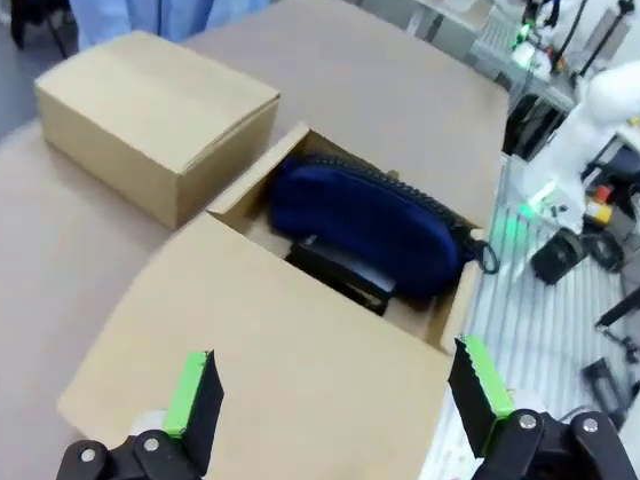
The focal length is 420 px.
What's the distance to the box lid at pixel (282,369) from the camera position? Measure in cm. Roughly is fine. About 28 cm.
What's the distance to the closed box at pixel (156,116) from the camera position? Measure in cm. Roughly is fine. About 39 cm.
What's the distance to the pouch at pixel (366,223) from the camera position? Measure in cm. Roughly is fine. About 41 cm.
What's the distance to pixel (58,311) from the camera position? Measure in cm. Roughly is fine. About 33 cm.
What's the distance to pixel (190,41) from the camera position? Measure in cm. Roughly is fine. About 67 cm.
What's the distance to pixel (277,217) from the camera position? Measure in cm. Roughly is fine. About 44 cm.
